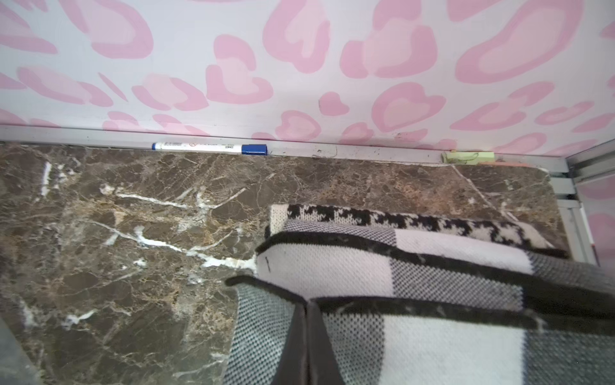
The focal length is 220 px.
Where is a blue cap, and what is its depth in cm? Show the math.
Location: (248, 149)
Edges: (241, 149), (266, 149)
Span in pixels = 266 − 241 = 25 px
Real span ≈ 3.2 cm
Distance from the camera = focal length × real span ÷ span in pixels = 220 × 3.2 ÷ 25 = 28.2 cm
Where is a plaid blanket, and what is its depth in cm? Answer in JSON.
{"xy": [417, 306], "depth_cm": 11.0}
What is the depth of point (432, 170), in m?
0.28
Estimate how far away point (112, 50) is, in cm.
18.2
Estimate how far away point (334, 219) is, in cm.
16.3
